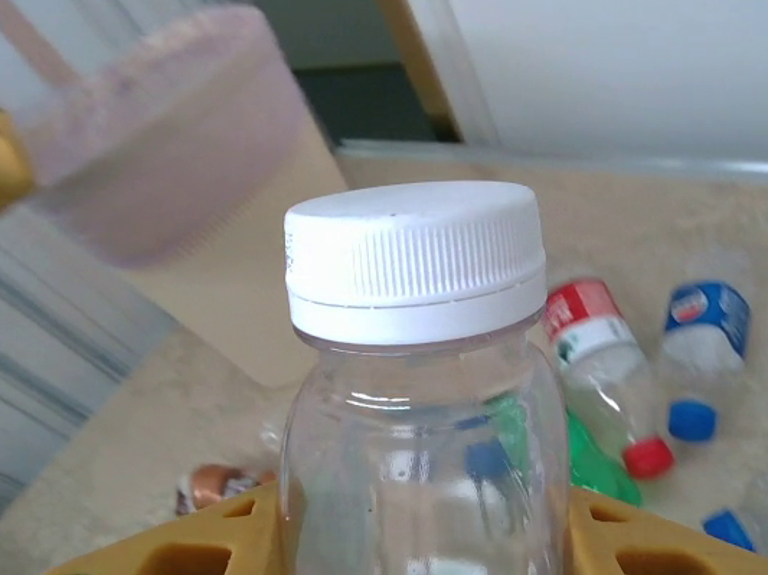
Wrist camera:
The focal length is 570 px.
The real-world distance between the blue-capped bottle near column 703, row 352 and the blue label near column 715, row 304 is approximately 38 mm.
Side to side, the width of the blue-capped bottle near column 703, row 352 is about 56 mm.
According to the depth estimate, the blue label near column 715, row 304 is 408 mm from the camera.
